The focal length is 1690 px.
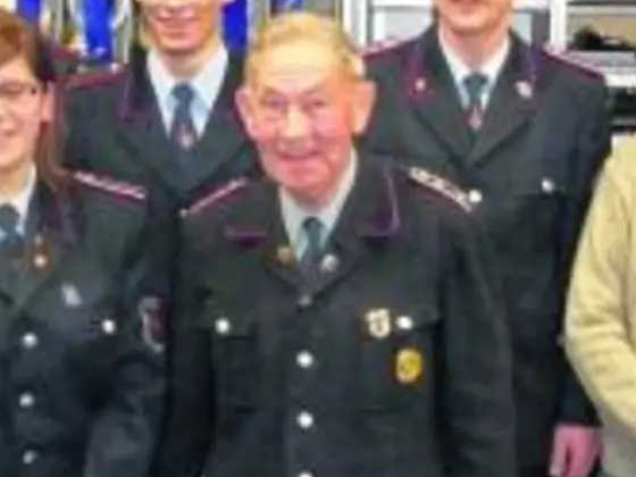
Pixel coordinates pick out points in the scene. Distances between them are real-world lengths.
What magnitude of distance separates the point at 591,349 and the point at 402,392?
0.24 meters

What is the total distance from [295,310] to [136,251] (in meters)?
0.20

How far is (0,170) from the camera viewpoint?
2.01 meters

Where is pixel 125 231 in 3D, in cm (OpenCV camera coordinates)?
(-23, -1, 203)

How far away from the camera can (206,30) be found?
6.78 ft

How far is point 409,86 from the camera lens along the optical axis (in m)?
2.08

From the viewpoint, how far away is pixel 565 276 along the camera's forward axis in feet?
6.84

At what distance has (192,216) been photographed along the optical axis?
204 cm

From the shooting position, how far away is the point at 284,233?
79.5 inches

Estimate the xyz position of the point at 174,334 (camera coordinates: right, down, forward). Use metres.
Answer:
(-0.17, 0.12, 2.03)

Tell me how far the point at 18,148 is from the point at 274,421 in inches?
17.5

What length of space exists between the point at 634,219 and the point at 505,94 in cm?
22

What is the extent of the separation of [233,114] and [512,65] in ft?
1.16

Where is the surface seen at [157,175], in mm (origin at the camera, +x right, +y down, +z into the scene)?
(-195, -77, 2060)

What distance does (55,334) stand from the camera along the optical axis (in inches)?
78.2

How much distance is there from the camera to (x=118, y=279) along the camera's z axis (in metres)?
2.02

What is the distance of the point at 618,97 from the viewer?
213 centimetres

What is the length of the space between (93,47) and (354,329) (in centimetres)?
49
